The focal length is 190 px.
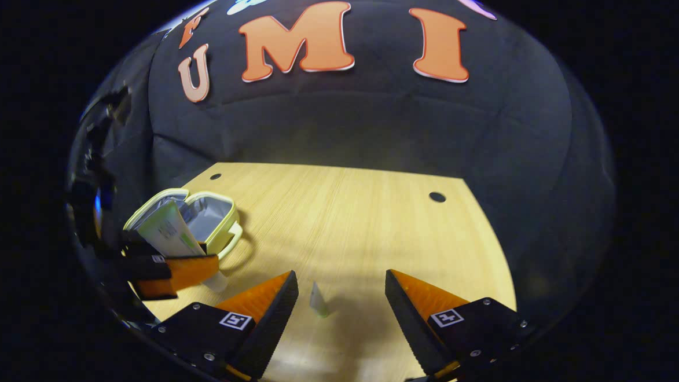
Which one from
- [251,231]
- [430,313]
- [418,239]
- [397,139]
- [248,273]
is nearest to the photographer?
[430,313]

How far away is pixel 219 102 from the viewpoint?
0.544 m

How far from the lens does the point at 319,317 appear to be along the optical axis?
239 millimetres

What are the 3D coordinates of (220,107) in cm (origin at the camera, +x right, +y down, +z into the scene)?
(-46.7, -37.9, 56.0)

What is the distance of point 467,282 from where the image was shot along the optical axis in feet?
0.858

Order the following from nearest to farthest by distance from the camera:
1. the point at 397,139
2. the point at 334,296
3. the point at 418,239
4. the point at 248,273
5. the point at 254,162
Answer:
1. the point at 334,296
2. the point at 248,273
3. the point at 418,239
4. the point at 397,139
5. the point at 254,162

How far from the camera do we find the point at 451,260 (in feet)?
1.034

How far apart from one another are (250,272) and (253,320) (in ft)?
0.985

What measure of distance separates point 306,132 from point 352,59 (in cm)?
31.4

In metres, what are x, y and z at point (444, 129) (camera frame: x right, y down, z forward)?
(0.320, -0.214, 0.483)

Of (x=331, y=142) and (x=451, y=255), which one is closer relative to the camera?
(x=451, y=255)

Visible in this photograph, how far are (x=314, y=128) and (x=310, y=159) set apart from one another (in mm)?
143

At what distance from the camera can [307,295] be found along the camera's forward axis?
0.278 meters

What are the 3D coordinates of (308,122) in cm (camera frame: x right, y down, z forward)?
(-10.0, -25.3, 56.8)

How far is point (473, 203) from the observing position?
18.57 inches

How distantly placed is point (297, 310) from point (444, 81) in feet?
2.270

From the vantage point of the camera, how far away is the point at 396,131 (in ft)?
1.743

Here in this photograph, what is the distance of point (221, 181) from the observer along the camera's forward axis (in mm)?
670

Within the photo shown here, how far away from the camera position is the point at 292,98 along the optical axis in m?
0.510

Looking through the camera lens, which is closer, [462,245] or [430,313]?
[430,313]

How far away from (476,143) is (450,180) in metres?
0.182

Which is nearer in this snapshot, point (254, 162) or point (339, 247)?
point (339, 247)

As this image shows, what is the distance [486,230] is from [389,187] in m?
0.328
